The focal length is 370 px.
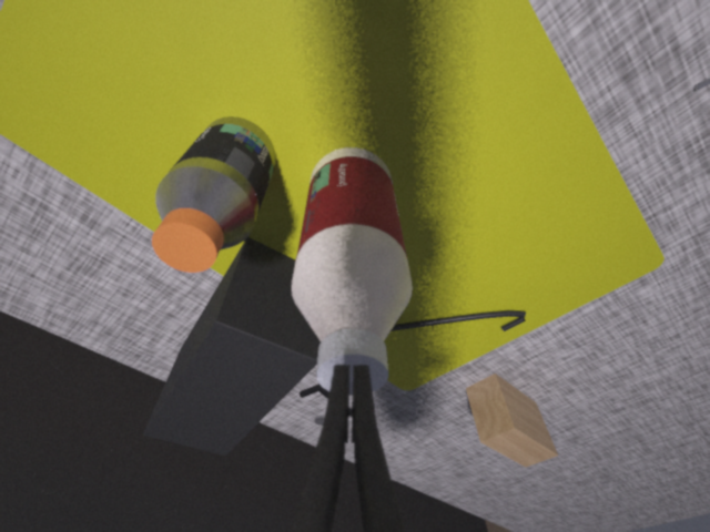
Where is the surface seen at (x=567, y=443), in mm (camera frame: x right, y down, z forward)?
(321, 269, 563)

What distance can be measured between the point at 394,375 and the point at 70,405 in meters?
0.445

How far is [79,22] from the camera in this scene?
0.216 metres

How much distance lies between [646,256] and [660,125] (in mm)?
124

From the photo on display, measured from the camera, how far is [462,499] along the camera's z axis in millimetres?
701

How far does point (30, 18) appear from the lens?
0.215 meters

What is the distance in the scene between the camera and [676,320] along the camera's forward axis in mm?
389

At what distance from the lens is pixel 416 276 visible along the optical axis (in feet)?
1.129

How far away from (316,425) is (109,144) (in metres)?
0.417

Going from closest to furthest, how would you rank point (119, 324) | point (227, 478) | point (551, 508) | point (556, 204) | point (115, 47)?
1. point (115, 47)
2. point (556, 204)
3. point (119, 324)
4. point (227, 478)
5. point (551, 508)

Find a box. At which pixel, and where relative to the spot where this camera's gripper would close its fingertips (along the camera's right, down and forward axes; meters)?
[237, 356], offset (-0.081, 0.021, 0.128)

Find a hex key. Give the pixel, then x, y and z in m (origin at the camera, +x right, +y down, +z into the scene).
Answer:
[315, 390], at (-0.048, 0.151, 0.450)

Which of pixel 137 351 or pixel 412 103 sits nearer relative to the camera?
pixel 412 103

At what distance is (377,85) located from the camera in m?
0.240

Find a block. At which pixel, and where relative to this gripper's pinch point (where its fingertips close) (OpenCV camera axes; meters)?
[509, 421], offset (0.168, 0.125, 0.267)

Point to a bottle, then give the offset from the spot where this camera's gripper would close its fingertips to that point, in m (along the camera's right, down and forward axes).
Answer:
(352, 263), offset (0.000, -0.044, 0.038)

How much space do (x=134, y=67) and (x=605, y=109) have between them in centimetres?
30.8

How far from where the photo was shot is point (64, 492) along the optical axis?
17.93 inches

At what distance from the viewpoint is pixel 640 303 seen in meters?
0.372

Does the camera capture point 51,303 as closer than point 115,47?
No

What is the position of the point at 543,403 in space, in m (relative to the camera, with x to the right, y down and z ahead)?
(0.247, 0.182, 0.490)
